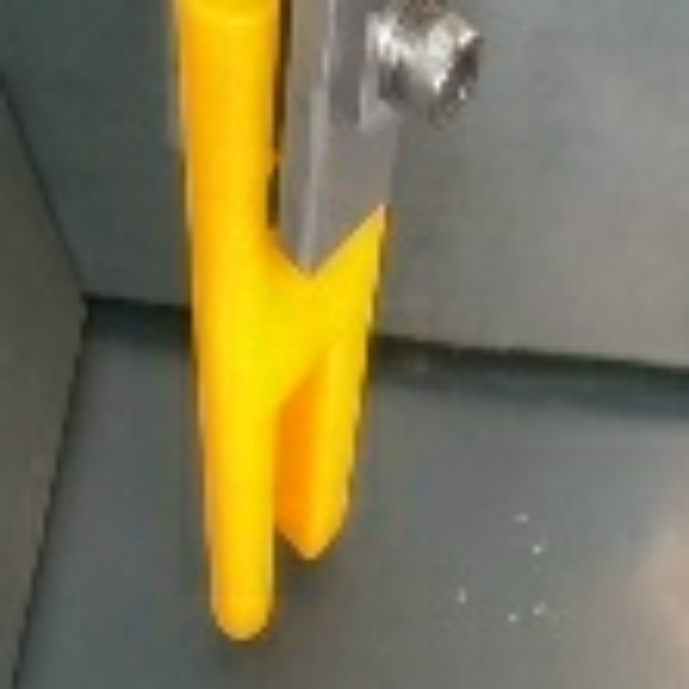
Question: whether the surface at 387,46 is farther from the viewer than the surface at 96,139
A) No
B) Yes
Answer: A

Question: What distance separates the surface at 437,276 from the camera?
A) 281 millimetres
B) 79 millimetres
C) 149 millimetres
Answer: A

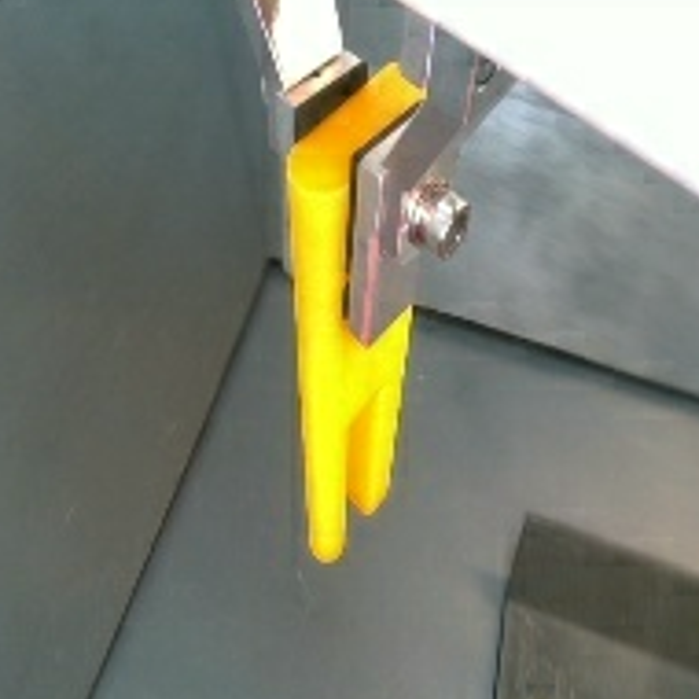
Question: whether the surface at 1,204 is farther from the viewer than the surface at 160,104
A) Yes
B) No
Answer: B

Question: What distance separates the surface at 27,550 from the camera?
A) 77 millimetres
B) 146 millimetres
C) 536 millimetres
D) 280 millimetres
Answer: D

